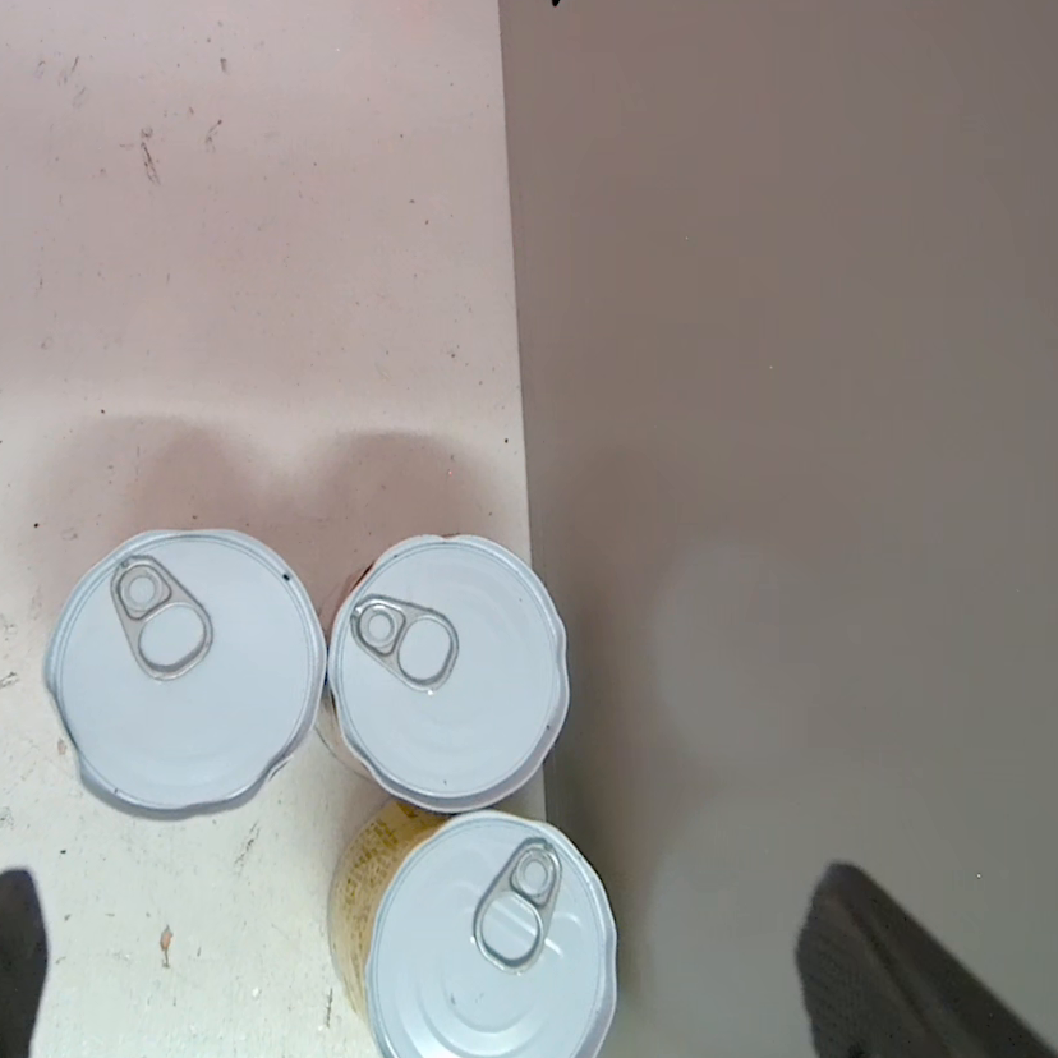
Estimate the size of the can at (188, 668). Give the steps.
Physical size: about 7.2 cm
Opposite edges: (60, 719), (319, 618)
Apparent size = sqrt((319 - 60)^2 + (719 - 618)^2) = 278 px
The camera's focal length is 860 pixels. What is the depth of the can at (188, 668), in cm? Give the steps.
Depth = focal length * physical size / apparent size = 860 * 7.2 / 278 = 22.3 cm
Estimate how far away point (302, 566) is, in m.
0.31
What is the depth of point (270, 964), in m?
0.28
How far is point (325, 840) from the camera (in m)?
0.29
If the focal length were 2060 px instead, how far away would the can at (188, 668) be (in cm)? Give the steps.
Depth = focal length * physical size / apparent size = 2060 * 7.2 / 278 = 53.4 cm
